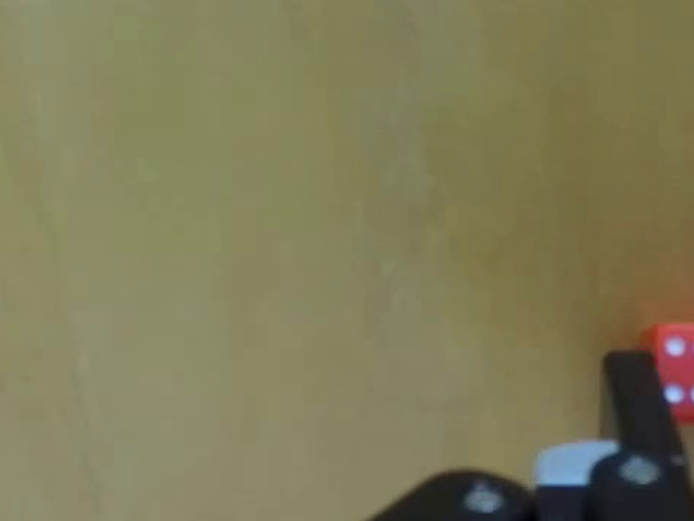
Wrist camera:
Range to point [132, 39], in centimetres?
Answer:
17.5 centimetres
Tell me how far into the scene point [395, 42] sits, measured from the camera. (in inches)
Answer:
6.6 inches
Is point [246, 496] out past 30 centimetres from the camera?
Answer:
No
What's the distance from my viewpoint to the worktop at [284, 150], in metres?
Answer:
0.177 metres
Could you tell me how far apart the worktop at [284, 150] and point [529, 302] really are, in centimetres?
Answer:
4.6 centimetres
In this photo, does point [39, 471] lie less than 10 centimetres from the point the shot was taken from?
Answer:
No
